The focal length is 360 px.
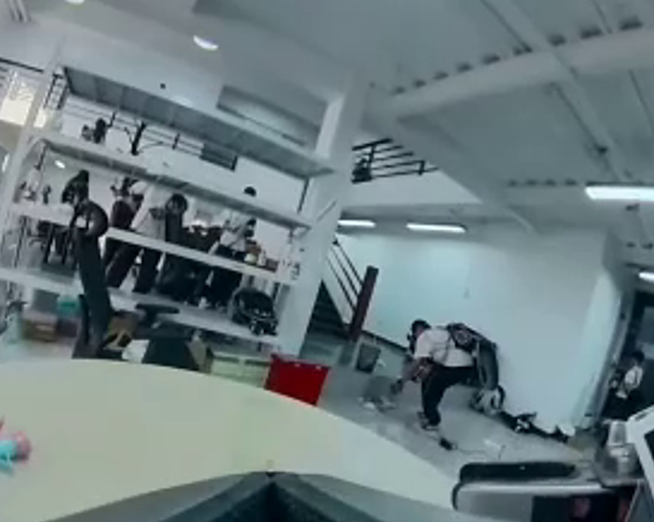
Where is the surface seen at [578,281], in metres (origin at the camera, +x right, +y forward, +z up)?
(3.270, 4.349, -0.197)

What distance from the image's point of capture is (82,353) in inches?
49.99

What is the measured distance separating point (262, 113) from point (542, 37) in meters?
7.248

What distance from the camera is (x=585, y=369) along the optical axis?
4376mm

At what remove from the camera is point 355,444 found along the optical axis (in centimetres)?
69.3

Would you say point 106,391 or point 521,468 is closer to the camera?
point 521,468

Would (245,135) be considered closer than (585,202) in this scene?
Yes

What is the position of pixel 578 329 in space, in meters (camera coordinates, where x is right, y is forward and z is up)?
(3.235, 4.223, -0.790)

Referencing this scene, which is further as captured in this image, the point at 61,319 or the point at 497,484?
the point at 61,319

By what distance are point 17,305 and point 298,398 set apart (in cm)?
181.7

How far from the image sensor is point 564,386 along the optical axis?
4154mm

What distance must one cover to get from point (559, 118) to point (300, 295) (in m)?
2.480

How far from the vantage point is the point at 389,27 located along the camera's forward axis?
2319 mm

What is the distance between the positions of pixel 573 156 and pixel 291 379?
3178 millimetres

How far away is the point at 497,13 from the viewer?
1.900 metres

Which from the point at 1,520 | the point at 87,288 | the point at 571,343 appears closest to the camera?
the point at 1,520

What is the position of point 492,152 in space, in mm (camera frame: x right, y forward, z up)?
(1699, 3613, 1124)

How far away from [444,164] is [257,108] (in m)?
5.924

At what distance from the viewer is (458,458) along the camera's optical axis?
2797mm

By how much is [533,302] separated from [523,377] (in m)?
0.995

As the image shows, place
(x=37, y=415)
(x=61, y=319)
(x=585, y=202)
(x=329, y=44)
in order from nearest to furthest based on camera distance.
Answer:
(x=37, y=415), (x=61, y=319), (x=329, y=44), (x=585, y=202)

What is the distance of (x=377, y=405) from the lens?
3527mm

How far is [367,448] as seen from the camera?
0.685 meters
